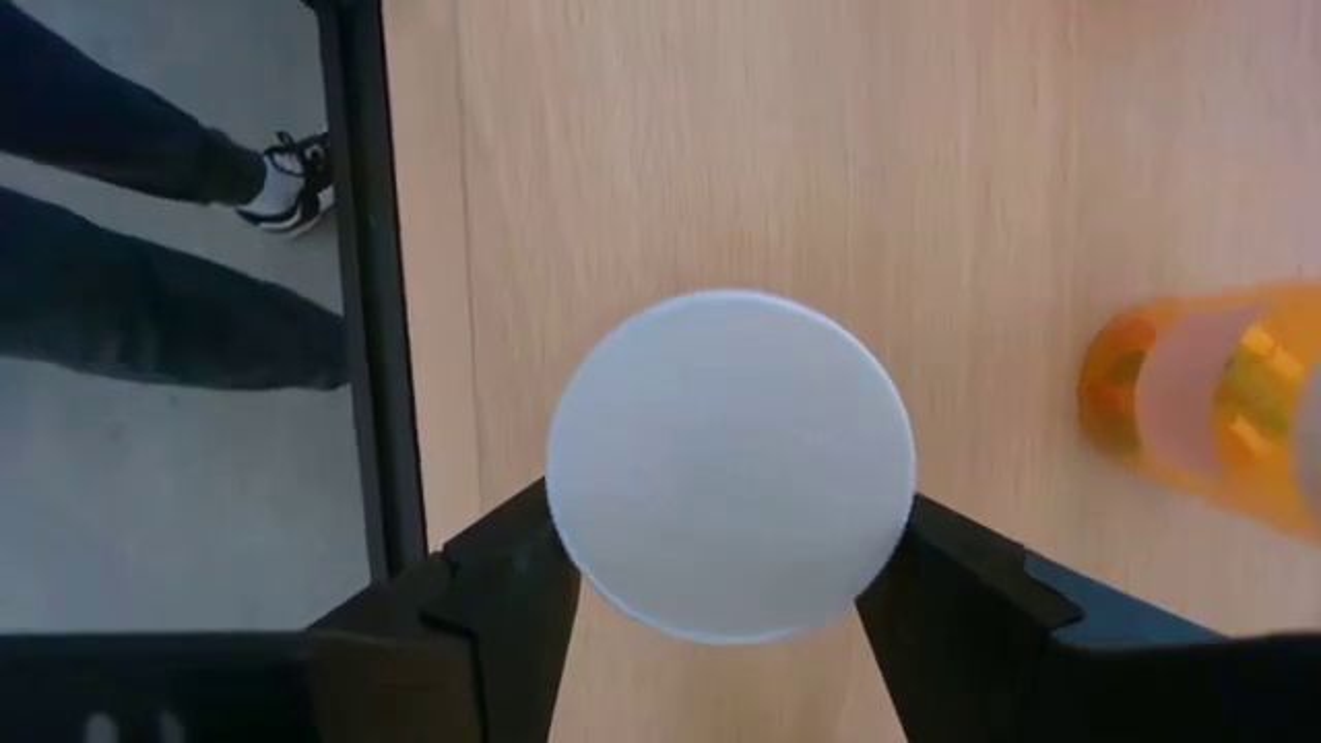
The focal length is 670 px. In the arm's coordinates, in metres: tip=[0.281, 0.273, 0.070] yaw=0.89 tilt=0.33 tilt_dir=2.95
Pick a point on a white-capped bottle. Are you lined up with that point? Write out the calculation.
White-capped bottle: at (733, 465)
Spot straight below the gripper: (719, 490)
Offset right in the picture ≈ 0.004 m
Offset up in the picture ≈ 0.010 m
Picture right, in the arm's axes = (cos(yaw), sin(yaw)) = (cos(0.89), sin(0.89)) = (0.629, 0.777)
Picture up, in the arm's axes = (-sin(yaw), cos(yaw)) = (-0.777, 0.629)
Move = offset right × picture right + offset up × picture up = 0.004 × (0.629, 0.777) + 0.010 × (-0.777, 0.629) = (-0.005, 0.009) m
New position = tip + move = (0.281, 0.273) + (-0.005, 0.009) = (0.276, 0.282) m
Distance to move = √((-0.005)² + 0.009²) = 0.010 m
Lined up (within 0.02 m)? 0.010 < 0.02, so yes
